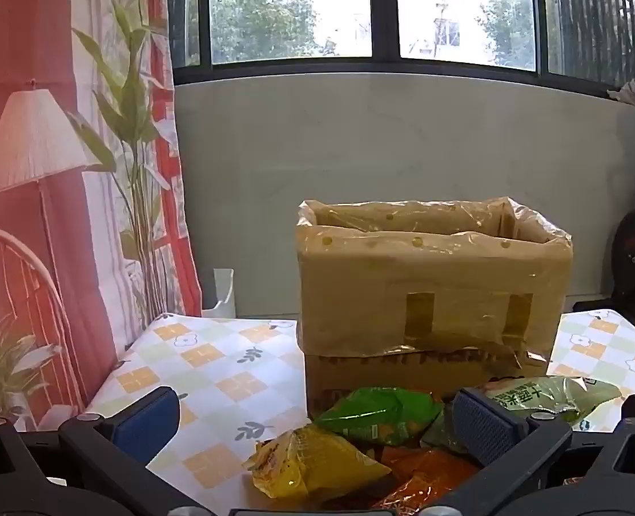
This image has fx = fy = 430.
Kindly provide the distance between point (108, 457) and point (152, 236). (Unit: inches) Leave out the unit.
31.6
Kindly provide the distance between point (522, 68) and point (441, 271). (Unit: inches) Leave out the unit.
67.4
Kindly provide the distance between point (101, 166) and point (545, 147). (Unit: inches) Leave out the unit.
66.6
